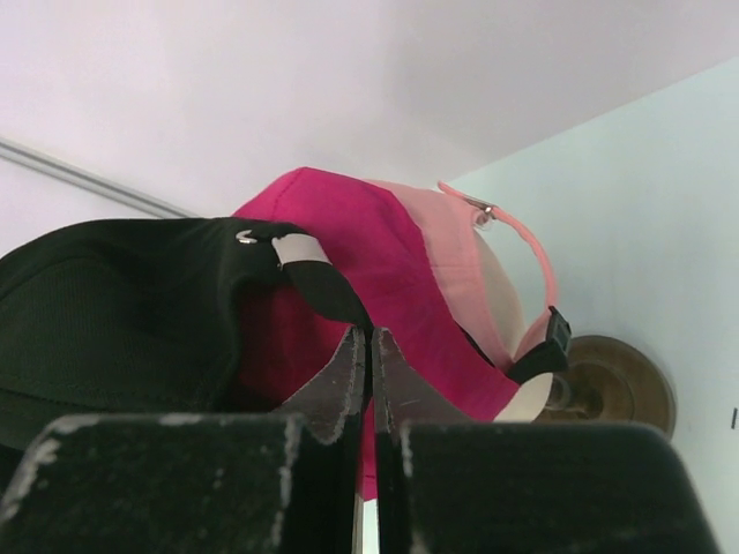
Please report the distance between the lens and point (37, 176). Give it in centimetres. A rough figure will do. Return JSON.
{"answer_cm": 86}
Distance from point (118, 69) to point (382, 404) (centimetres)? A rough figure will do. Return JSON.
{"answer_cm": 72}
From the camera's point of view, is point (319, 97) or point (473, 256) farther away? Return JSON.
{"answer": "point (319, 97)"}
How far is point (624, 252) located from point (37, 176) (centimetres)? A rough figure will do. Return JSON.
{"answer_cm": 101}
